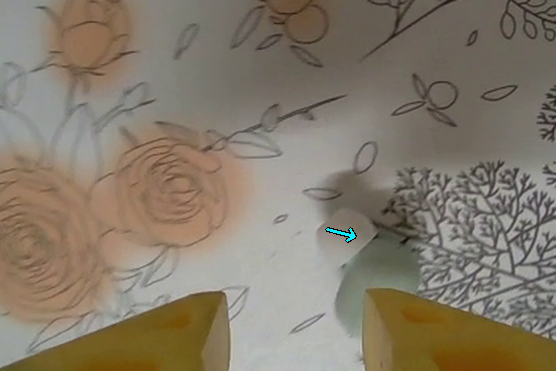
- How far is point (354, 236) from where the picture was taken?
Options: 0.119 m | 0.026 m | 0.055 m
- 0.119 m
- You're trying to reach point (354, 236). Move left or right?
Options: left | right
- right
